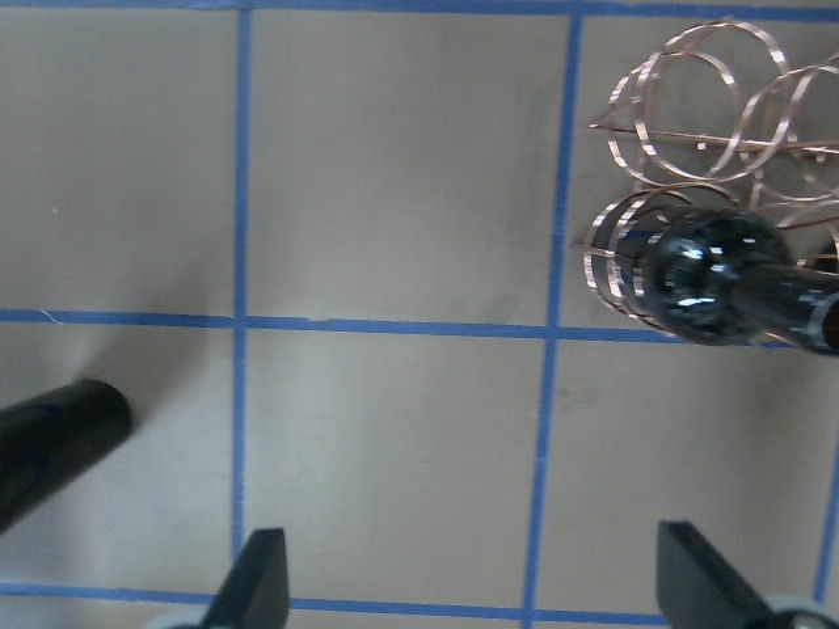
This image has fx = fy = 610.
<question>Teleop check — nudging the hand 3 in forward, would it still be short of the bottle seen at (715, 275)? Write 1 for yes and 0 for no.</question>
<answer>1</answer>
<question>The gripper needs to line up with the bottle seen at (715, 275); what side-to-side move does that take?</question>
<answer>The side-to-side move that centers the gripper on the bottle seen at (715, 275) is 5 in to the right.</answer>
